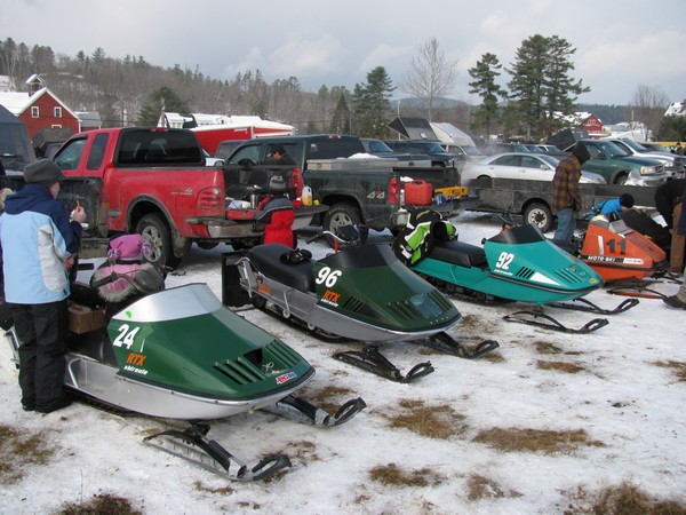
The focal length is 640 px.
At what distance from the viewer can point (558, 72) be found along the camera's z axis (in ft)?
174

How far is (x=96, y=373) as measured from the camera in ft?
13.8

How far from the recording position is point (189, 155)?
9.66 metres

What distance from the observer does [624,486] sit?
3.48 m

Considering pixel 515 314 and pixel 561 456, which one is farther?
pixel 515 314

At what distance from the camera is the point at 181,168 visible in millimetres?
8141

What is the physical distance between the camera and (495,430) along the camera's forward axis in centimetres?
419

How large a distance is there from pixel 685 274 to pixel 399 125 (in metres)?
30.6

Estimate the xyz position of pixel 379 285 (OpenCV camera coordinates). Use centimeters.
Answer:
(30, 24, 542)

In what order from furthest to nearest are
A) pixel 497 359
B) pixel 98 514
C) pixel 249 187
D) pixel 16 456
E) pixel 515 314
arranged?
pixel 249 187, pixel 515 314, pixel 497 359, pixel 16 456, pixel 98 514

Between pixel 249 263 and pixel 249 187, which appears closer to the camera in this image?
pixel 249 263

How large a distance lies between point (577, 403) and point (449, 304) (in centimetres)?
139

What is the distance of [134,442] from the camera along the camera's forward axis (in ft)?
13.0

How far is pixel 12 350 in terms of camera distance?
487 centimetres

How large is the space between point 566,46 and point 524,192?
146 ft

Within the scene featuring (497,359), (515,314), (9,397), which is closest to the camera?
(9,397)

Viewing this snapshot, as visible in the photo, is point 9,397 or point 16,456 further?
point 9,397

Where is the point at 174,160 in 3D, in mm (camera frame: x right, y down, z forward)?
(-2496, -1430, 9484)

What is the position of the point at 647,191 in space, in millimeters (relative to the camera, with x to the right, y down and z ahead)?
(5961, -1286, 12539)

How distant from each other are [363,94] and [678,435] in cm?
6572

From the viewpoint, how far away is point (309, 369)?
4.06 m

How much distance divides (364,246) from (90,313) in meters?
2.34

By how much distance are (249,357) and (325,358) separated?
1763 mm
